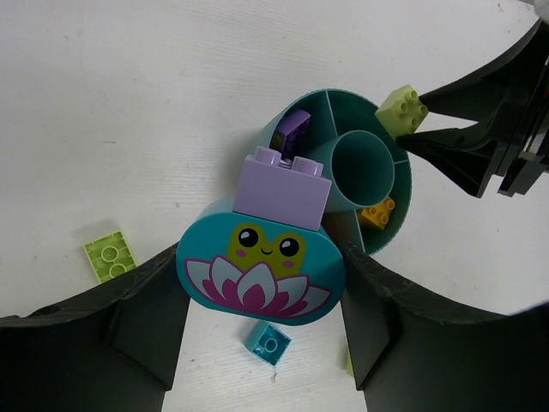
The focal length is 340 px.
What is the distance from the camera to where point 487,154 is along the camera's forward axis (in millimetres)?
206

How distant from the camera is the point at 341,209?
28.3 cm

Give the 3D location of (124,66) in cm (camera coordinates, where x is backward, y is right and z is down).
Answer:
(-31.3, -14.3, -13.6)

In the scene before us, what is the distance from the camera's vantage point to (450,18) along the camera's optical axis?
1.632ft

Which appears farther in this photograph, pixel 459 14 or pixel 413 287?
pixel 459 14

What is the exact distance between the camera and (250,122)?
358mm

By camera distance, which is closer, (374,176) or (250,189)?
(250,189)

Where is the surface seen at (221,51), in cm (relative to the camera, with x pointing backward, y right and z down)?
(-35.2, -5.8, -16.7)

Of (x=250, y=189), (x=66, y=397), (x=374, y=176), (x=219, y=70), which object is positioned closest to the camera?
(x=66, y=397)

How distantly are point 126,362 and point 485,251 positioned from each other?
0.531 m

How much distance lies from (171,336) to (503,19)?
69.6cm

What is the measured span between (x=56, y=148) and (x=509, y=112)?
0.331 meters

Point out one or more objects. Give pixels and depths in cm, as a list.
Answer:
- dish [390, 215]: 32.1 cm
- lilac brick [283, 184]: 11.5 cm

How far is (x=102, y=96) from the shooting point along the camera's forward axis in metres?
0.303

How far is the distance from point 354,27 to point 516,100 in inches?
10.37

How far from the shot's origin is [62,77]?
0.291 meters

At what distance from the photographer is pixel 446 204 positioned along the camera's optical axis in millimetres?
463

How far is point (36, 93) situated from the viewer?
283 mm
